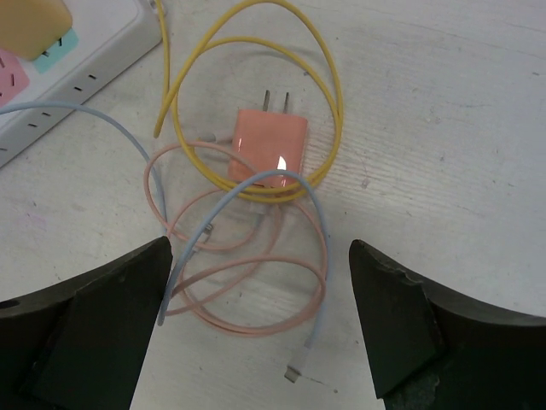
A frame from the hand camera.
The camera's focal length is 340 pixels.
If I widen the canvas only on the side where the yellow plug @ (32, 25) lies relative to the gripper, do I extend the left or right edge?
left

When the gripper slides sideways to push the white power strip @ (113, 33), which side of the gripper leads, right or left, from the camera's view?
left

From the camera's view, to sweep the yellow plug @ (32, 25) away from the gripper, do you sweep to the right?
no

